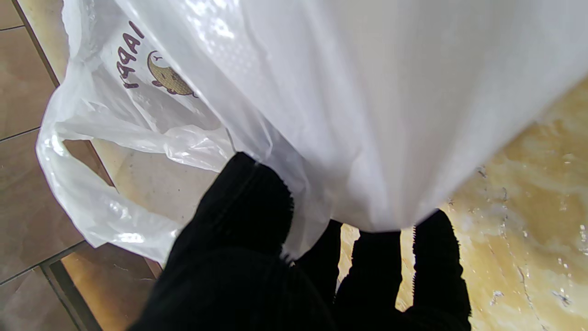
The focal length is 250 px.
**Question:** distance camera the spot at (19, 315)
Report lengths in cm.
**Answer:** Roughly 40 cm.

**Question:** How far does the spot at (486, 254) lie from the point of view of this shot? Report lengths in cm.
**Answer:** Roughly 17 cm.

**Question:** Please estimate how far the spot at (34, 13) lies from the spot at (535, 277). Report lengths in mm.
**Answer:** Roughly 846 mm.

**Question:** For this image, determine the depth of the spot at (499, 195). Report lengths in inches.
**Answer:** Roughly 6 in.

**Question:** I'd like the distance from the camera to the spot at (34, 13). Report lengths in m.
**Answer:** Roughly 0.50 m.

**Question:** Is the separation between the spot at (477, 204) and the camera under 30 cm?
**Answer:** Yes.

